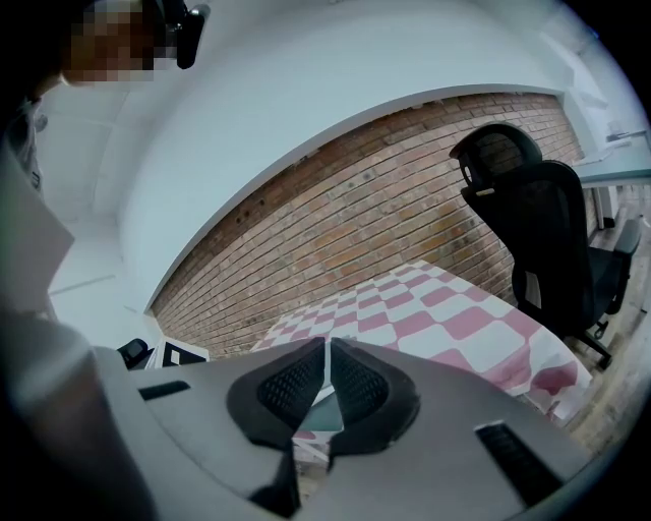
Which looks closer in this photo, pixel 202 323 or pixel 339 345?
pixel 339 345

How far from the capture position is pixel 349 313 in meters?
0.505

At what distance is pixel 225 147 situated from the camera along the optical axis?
0.627 meters

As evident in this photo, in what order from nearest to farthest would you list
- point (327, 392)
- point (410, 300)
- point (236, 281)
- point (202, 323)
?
point (327, 392)
point (410, 300)
point (236, 281)
point (202, 323)

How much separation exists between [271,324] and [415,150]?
1.242 metres

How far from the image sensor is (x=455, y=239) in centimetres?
60.7

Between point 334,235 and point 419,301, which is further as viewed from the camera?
point 334,235

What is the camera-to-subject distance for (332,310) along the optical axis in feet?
1.956

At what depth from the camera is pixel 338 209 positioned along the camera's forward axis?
702 mm

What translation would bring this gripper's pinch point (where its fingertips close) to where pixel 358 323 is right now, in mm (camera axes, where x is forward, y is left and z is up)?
(316, -96, -127)

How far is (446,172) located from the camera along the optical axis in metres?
0.564

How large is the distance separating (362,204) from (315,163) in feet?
1.012

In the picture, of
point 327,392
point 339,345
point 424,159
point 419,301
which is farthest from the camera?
point 424,159

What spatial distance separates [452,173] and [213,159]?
49.13 inches

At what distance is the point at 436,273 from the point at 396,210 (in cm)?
34.4

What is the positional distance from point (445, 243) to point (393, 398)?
79.5 centimetres

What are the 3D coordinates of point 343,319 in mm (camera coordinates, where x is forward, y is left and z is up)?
(489, -52, -192)

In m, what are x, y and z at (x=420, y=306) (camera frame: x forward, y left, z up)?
(0.340, -0.230, -0.114)

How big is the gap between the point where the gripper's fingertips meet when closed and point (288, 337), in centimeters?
51.0

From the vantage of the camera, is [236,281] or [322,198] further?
[236,281]

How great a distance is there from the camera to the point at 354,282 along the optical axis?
29.25 inches

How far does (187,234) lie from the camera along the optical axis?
77.6 cm

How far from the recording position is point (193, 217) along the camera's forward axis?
74.2 centimetres

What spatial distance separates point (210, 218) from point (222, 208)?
0.104m

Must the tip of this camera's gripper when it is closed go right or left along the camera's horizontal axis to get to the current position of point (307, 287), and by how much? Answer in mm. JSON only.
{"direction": "left", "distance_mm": 98}

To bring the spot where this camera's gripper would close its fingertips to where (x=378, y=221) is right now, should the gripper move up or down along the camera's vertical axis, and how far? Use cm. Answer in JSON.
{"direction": "up", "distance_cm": 23.4}

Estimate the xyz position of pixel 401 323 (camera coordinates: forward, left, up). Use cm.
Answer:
(32.6, -17.2, -14.5)
